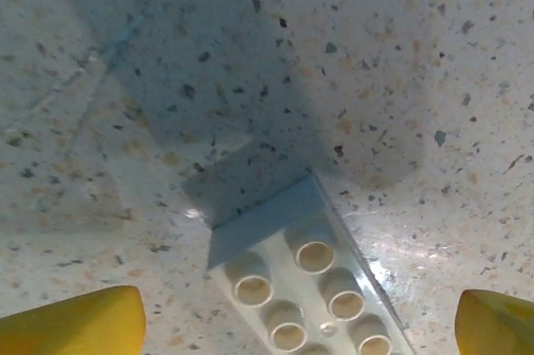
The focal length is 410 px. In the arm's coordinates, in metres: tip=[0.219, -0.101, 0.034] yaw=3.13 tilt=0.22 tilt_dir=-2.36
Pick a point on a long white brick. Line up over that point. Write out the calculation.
Long white brick: pixel (314, 314)
Spot straight below the gripper: (294, 292)
Offset right in the image ~ 0.005 m
Offset up in the image ~ -0.007 m
Image right, in the arm's axes = (cos(yaw), sin(yaw)) = (cos(3.13), sin(3.13)) = (-1.000, 0.012)
Image up, in the arm's axes = (-sin(yaw), cos(yaw)) = (-0.012, -1.000)
Move = offset right * image right + offset up * image up = 0.005 * (-1.000, 0.012) + (-0.007) * (-0.012, -1.000) = (-0.005, 0.007) m
Goal = tip + move = (0.219, -0.101) + (-0.005, 0.007) = (0.214, -0.094) m
Length of the move = sqrt((-0.005)**2 + 0.007**2) = 0.009 m
Lined up already (within 0.02 m)? 0.009 < 0.02, so yes
